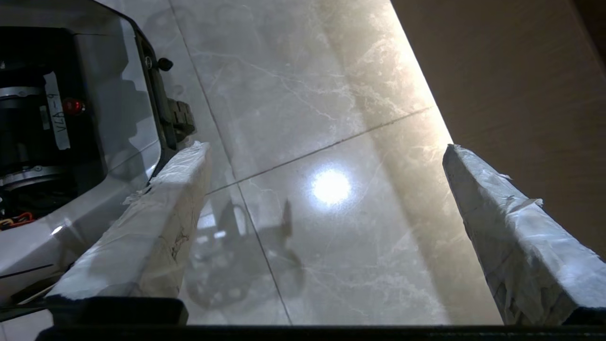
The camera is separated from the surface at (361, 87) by 30 inches.
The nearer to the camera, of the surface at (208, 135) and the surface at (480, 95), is the surface at (480, 95).
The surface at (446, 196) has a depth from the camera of 29 inches.
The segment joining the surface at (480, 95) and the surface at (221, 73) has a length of 22 inches.
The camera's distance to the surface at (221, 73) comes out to 29 inches.
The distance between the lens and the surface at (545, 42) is 12 inches.
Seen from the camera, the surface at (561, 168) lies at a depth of 13 inches.
